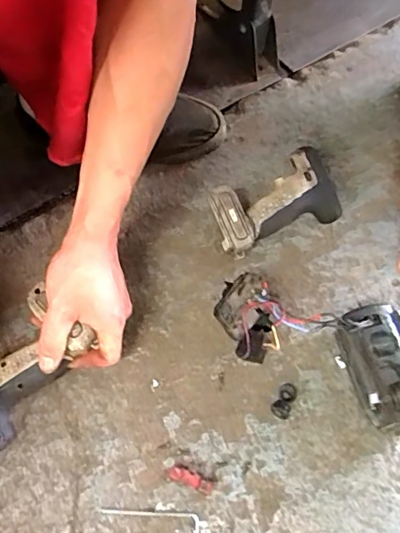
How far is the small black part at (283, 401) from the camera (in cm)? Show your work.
Edges: (291, 383), (278, 418)
Physical span ≈ 3.7 cm
Span in the image = √((291 − 278)² + (418 − 383)²) = 37 px
Focal length ≈ 500 px
Depth = focal length × physical span / span in the image = 500 × 3.7 / 37 = 50.0 cm
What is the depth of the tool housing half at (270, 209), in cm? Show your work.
Edges: (215, 222), (331, 179)
Physical span ≈ 14.7 cm
Span in the image = √((331 − 215)² + (222 − 179)²) = 124 px
Depth = focal length × physical span / span in the image = 500 × 14.7 / 124 = 59.3 cm
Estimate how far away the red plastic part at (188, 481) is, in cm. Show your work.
Edges: (168, 469), (214, 487)
Physical span ≈ 4.5 cm
Span in the image = √((214 − 168)² + (487 − 469)²) = 49 px
Depth = focal length × physical span / span in the image = 500 × 4.5 / 49 = 45.9 cm
